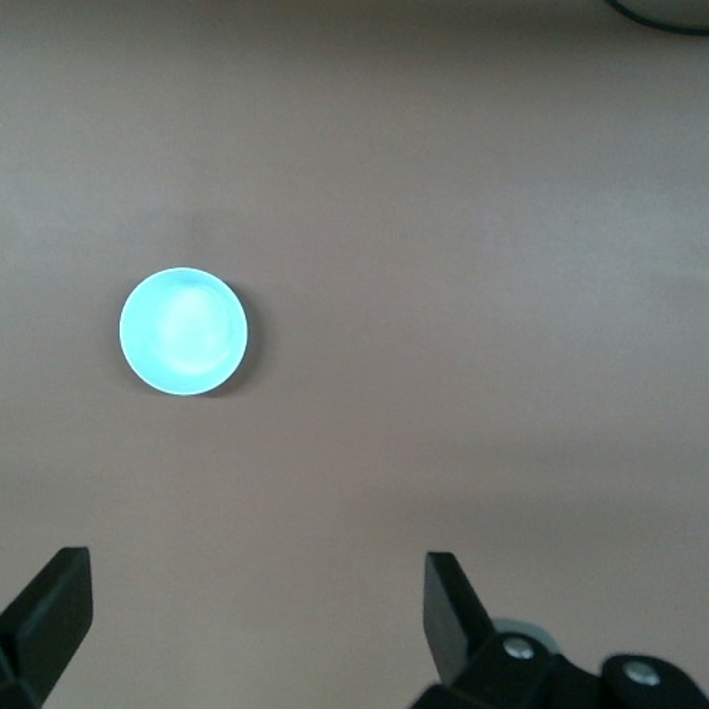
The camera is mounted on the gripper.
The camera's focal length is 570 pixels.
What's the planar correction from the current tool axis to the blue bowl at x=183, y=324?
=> Left: 102 mm, up: 44 mm.
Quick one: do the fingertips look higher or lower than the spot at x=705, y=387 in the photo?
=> Lower.
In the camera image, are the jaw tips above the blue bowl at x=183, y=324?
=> No.
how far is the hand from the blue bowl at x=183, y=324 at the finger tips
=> Approximately 433 mm.
